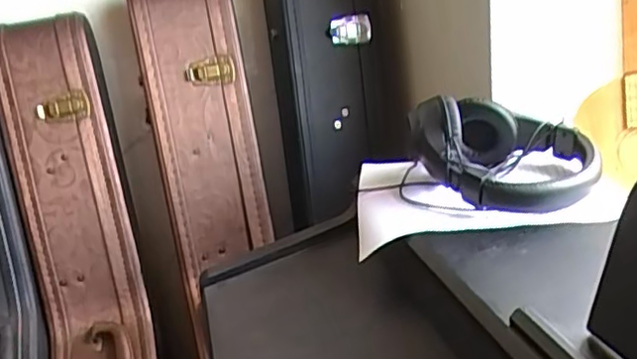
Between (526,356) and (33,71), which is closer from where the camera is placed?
(526,356)

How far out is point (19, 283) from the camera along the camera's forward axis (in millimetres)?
975

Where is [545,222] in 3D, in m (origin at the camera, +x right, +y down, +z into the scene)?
(0.214, 0.041, 0.602)

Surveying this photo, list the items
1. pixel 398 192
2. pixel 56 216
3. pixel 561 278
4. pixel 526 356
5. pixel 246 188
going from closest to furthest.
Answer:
1. pixel 526 356
2. pixel 561 278
3. pixel 398 192
4. pixel 56 216
5. pixel 246 188

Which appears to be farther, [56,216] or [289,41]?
[289,41]

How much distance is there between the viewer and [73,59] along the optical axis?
1.021 m

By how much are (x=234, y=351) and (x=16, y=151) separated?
582mm

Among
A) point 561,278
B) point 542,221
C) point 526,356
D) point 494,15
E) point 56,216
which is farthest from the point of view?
point 56,216

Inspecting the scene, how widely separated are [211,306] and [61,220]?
435 millimetres

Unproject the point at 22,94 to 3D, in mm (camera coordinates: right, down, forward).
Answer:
(-458, -131, 982)

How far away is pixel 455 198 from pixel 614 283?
245mm

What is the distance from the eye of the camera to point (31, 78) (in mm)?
1019

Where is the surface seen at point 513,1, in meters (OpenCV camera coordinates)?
(0.239, -0.217, 0.785)

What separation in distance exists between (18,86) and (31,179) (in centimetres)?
14.6

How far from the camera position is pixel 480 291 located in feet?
1.586

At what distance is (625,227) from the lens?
398 millimetres

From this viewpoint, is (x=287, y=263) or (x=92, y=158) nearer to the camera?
(x=287, y=263)

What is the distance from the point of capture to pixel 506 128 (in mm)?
716

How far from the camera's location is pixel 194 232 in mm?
1060

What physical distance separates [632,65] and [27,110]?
33.77 inches

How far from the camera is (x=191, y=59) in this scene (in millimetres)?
1094

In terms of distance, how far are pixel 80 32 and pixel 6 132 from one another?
0.209 meters

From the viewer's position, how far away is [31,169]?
99.5cm
